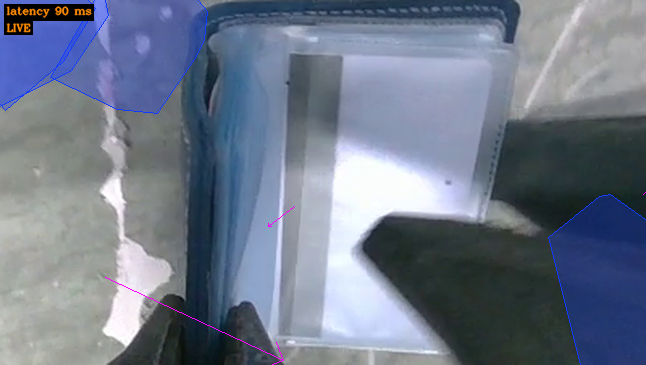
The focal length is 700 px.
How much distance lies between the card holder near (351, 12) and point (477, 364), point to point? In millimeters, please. 88 mm.
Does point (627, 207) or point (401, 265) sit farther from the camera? Point (627, 207).
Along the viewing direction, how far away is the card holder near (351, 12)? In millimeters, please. 175 mm.
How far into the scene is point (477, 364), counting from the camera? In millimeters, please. 141 mm.
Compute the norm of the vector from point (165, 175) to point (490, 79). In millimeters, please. 85 mm.
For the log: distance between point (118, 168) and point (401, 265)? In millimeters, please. 76 mm.
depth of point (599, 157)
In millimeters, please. 171 mm.
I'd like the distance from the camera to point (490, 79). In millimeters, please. 181 mm.
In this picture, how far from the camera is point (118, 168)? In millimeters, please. 172 mm.
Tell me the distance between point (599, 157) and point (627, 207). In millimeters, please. 14 mm.
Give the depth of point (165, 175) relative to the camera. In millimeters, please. 178 mm.
